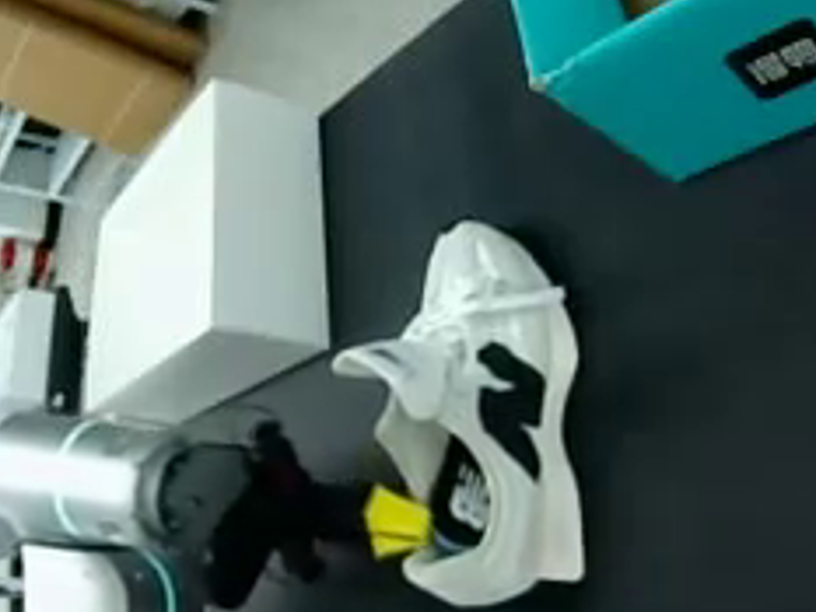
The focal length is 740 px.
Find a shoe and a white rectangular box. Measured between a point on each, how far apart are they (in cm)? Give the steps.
Shoe: at (485, 361), depth ~ 49.4 cm
White rectangular box: at (211, 302), depth ~ 69.2 cm
Offset in the image plane ~ 22.5 cm
Depth offset = 69.2 - 49.4 = 19.8 cm
Straight-line distance = sqrt(offset in the image plane**2 + depth offset**2) = sqrt(22.5**2 + 19.8**2) = 30.0 cm
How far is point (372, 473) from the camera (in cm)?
69.0
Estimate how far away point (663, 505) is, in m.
0.44
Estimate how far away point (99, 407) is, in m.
0.95
